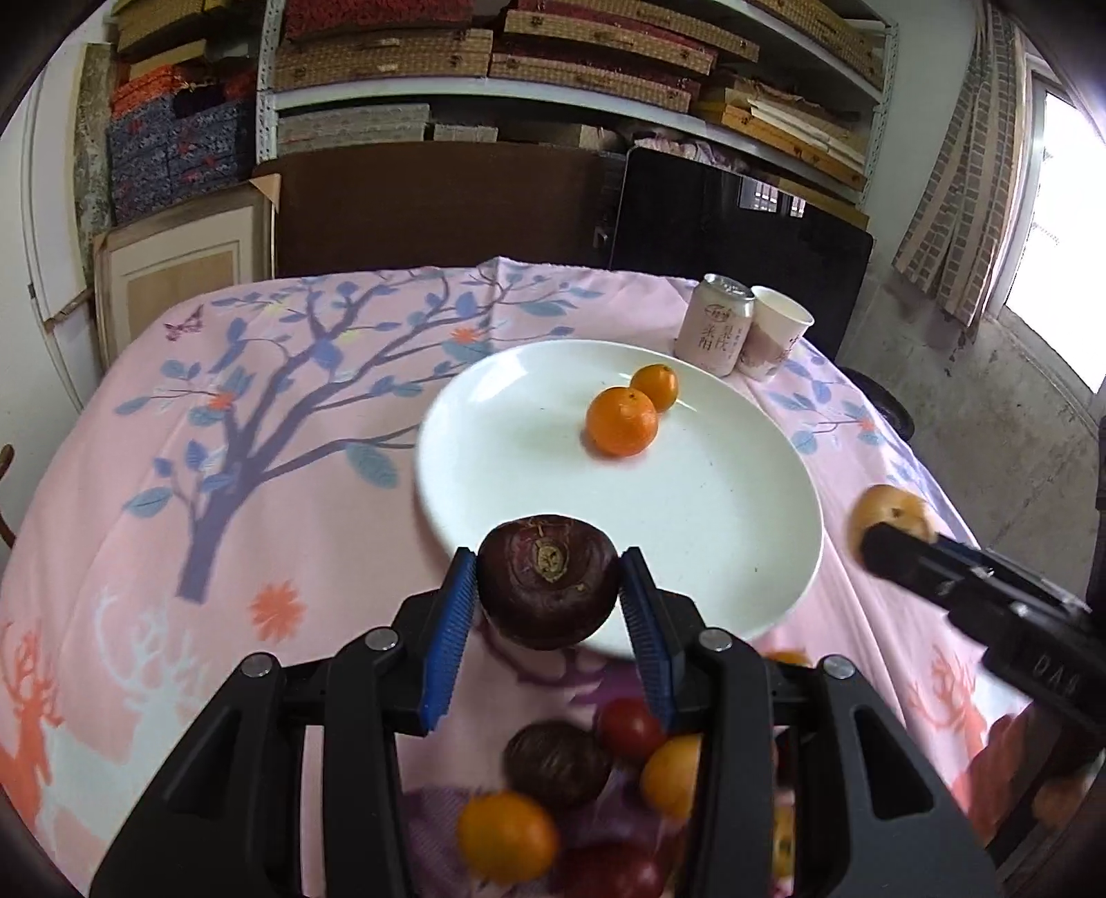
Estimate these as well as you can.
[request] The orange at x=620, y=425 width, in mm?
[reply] 47
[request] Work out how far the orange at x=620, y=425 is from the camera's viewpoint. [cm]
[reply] 26.4
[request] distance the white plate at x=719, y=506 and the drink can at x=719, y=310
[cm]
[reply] 19.5
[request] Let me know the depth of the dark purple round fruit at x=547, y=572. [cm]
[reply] 11.3
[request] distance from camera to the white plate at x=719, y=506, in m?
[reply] 0.268
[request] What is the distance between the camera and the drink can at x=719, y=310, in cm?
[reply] 35.5
